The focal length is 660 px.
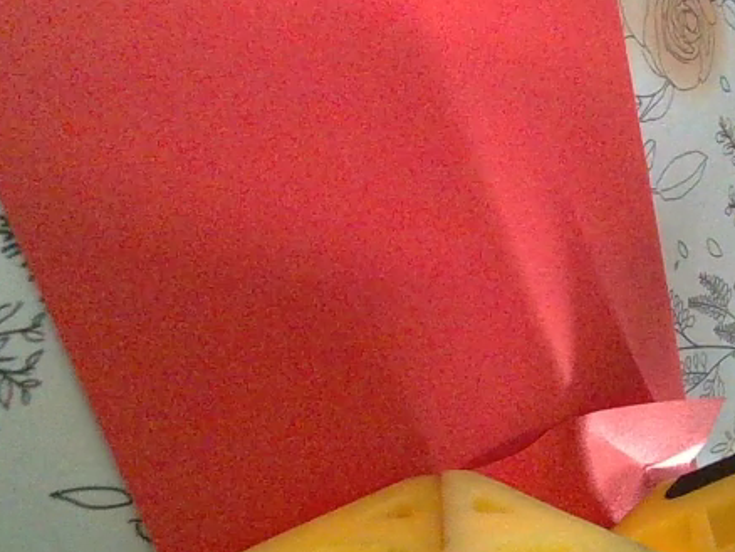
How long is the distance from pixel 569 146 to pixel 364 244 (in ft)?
0.148

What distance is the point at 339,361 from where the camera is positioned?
8.6 centimetres

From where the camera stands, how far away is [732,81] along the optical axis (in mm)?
140

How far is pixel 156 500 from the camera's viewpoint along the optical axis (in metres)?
0.074

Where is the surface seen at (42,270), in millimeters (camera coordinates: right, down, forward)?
(-32, -1, 67)

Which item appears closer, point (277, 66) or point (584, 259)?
point (277, 66)

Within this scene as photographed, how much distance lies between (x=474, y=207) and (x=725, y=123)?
0.080 meters

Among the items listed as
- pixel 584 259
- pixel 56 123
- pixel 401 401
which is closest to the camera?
pixel 56 123

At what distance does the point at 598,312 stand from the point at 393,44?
6.0cm

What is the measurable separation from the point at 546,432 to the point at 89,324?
0.241ft

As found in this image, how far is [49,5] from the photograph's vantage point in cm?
6.6

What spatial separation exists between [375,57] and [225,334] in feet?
0.135

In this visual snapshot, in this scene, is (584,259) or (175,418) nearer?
(175,418)

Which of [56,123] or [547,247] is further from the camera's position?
[547,247]

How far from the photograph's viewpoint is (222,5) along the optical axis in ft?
0.249

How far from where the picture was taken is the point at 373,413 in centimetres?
9.0

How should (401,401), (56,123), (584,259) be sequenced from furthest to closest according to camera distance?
(584,259) → (401,401) → (56,123)

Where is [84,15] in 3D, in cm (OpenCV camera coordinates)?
(-2.8, -2.6, 6.8)

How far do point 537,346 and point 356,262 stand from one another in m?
0.038

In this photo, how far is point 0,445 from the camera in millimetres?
66

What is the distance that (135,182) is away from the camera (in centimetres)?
7.2

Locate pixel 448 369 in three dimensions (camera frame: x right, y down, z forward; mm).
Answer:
(12, 14, 97)

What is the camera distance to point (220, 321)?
7.7 centimetres
